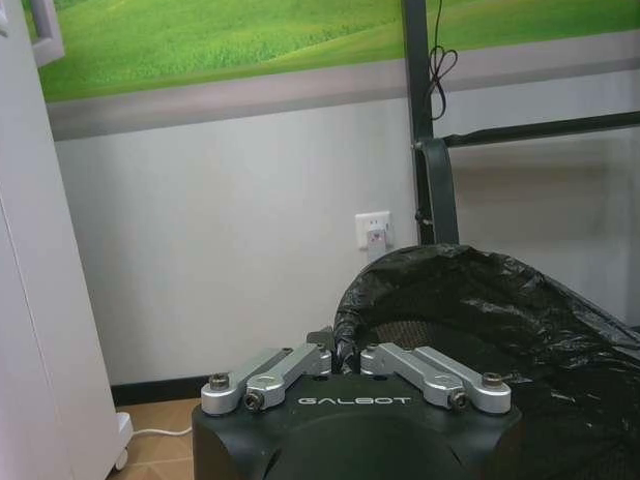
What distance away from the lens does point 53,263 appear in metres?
0.654

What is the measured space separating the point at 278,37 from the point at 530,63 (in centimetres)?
57.4

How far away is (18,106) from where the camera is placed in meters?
0.615

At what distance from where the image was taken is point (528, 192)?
0.976 meters

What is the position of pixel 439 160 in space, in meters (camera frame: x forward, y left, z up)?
(0.727, -0.213, 0.141)

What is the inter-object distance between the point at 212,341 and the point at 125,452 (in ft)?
0.999

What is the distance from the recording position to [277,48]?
91.3 cm

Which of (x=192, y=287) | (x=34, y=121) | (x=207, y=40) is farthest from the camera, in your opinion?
(x=192, y=287)

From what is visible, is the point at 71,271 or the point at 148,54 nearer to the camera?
the point at 71,271

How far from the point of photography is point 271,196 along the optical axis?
3.194ft

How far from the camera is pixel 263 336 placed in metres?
1.038

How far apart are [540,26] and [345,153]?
515 mm

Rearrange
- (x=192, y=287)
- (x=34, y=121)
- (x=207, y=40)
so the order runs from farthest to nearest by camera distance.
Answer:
(x=192, y=287) → (x=207, y=40) → (x=34, y=121)

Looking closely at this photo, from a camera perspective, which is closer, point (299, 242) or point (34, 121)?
point (34, 121)

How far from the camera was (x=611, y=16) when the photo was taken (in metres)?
0.905

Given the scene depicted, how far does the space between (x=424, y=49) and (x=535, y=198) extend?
0.458 m

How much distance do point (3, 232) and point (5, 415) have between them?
0.794 feet

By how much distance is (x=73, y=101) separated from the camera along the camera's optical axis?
92.9 cm

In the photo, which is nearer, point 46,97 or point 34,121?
point 34,121

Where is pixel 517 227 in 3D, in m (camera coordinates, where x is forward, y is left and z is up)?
(0.992, -0.481, 0.031)

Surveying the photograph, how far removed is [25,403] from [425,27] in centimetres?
91.0

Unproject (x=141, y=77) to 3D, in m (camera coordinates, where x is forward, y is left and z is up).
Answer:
(0.921, 0.405, 0.369)

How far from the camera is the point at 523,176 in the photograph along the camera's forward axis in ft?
3.178
